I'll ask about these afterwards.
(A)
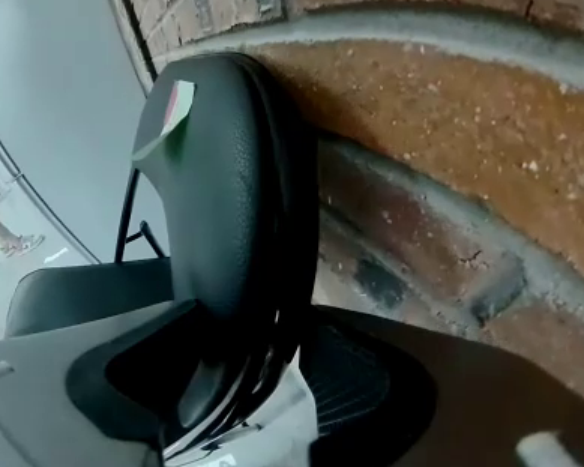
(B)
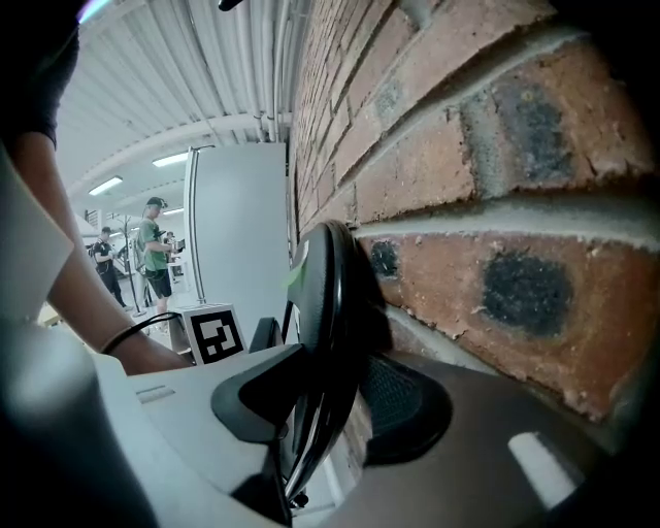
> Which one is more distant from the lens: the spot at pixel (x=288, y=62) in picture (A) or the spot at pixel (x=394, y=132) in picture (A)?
the spot at pixel (x=288, y=62) in picture (A)
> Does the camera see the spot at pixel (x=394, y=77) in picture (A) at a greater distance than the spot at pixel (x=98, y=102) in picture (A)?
no
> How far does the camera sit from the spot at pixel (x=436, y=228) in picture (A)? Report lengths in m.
0.097 metres
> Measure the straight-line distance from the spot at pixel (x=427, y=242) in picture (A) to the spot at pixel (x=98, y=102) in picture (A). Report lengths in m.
0.798 metres
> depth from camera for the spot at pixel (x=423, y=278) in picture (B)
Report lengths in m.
0.074 metres
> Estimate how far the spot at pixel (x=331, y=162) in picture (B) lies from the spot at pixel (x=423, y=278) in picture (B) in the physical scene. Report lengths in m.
0.214 metres
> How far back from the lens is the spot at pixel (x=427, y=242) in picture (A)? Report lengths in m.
0.106 metres
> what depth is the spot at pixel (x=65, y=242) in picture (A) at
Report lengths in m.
0.602 metres
